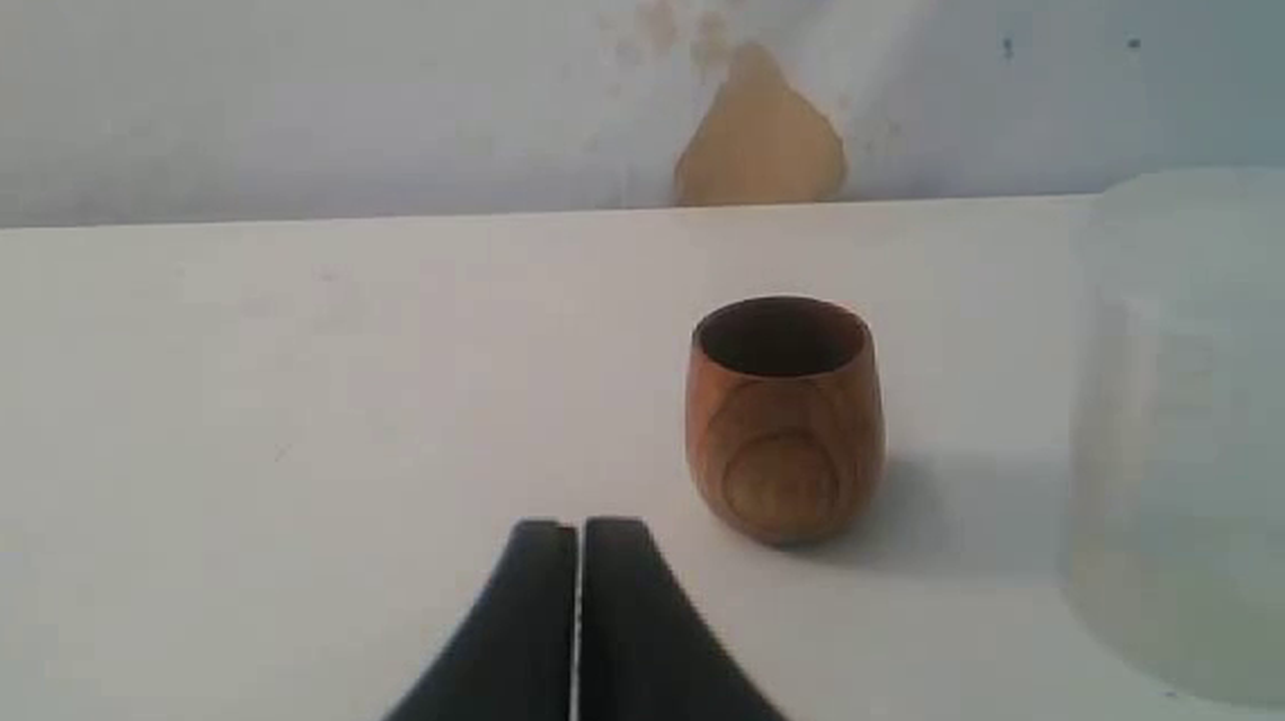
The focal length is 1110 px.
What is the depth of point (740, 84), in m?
0.740
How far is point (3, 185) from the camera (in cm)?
84.9
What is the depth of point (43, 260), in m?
0.766
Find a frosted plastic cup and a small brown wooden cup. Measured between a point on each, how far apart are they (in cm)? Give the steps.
Frosted plastic cup: pixel (1177, 517), depth ≈ 41.7 cm
Small brown wooden cup: pixel (785, 413), depth ≈ 38.8 cm
Gap across the image ≈ 15.6 cm
Depth gap = 41.7 - 38.8 = 2.9 cm
Distance = √(gap across the image² + depth gap²) = √(15.6² + 2.9²) = 15.9 cm
